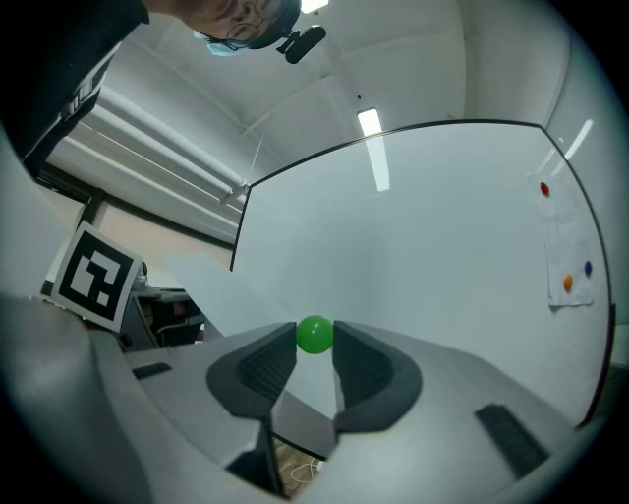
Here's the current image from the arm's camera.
farther target (the surface at x=397, y=222, the surface at x=422, y=327) ... surface at x=397, y=222
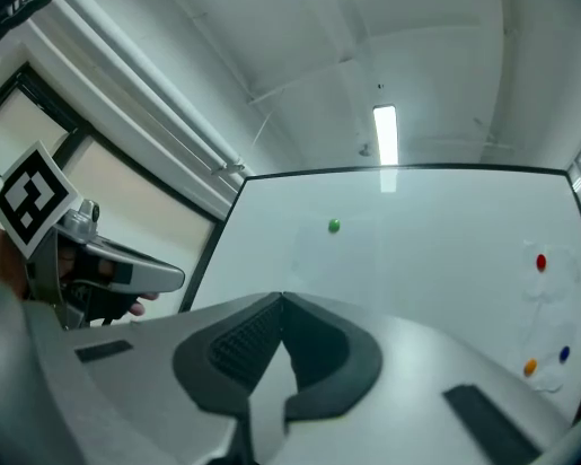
farther target (the surface at x=337, y=298, the surface at x=270, y=260) ... surface at x=270, y=260
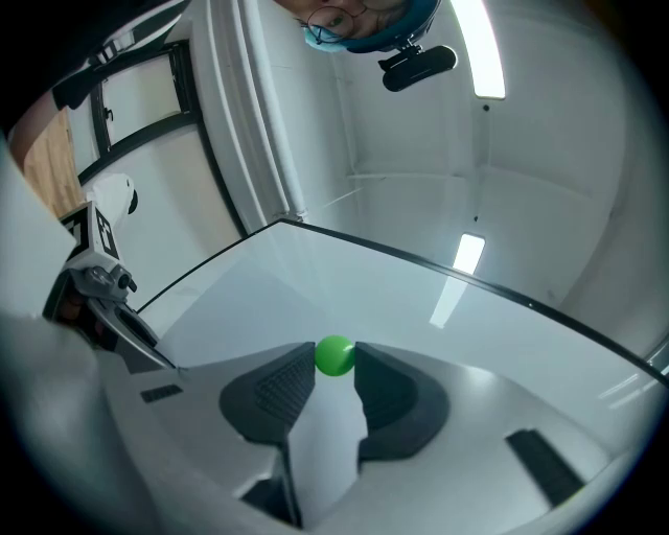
farther target (the surface at x=455, y=166, the surface at x=341, y=289) ... surface at x=455, y=166
